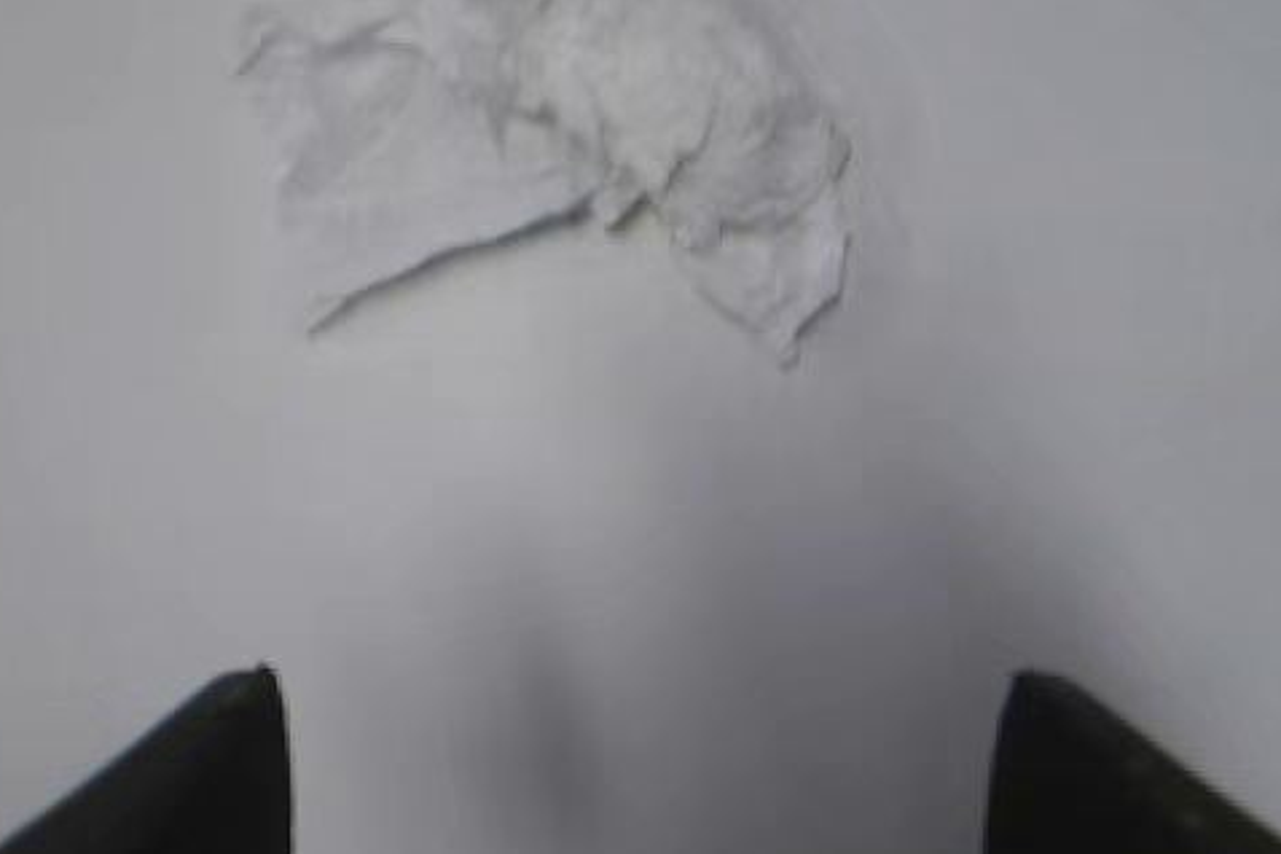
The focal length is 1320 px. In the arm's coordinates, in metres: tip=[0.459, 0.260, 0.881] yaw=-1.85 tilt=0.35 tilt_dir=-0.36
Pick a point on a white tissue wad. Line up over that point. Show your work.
White tissue wad: at (452, 106)
Going straight down, the gripper lands at: (603, 606)
Offset right in the picture ≈ -0.028 m
Offset up in the picture ≈ 0.088 m
Picture right, in the arm's axes = (cos(yaw), sin(yaw)) = (cos(-1.85), sin(-1.85)) = (-0.276, -0.961)
Picture up, in the arm's axes = (-sin(yaw), cos(yaw)) = (0.961, -0.276)
Move = offset right * picture right + offset up * picture up = -0.028 * (-0.276, -0.961) + 0.088 * (0.961, -0.276) = (0.092, 0.003) m
New position = tip + move = (0.459, 0.260) + (0.092, 0.003) = (0.551, 0.263) m
Distance to move = sqrt(0.092^2 + 0.003^2) = 0.092 m
Lined up to begin with (within 0.02 m)? 0.092 >= 0.02, so no
